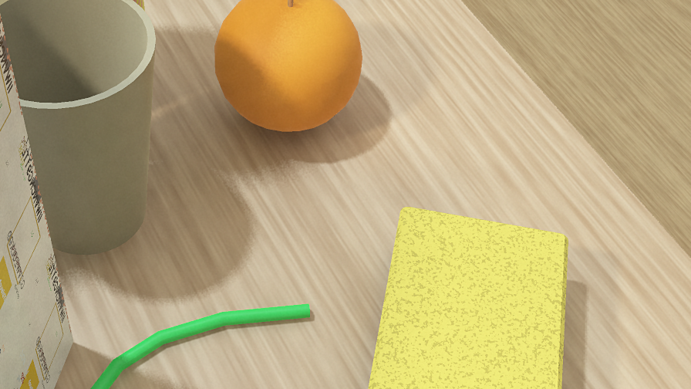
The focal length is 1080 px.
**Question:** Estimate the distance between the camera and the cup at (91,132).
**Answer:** 40.6cm.

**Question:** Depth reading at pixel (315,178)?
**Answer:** 51.1cm.

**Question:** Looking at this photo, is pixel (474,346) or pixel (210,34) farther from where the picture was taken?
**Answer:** Pixel (210,34).

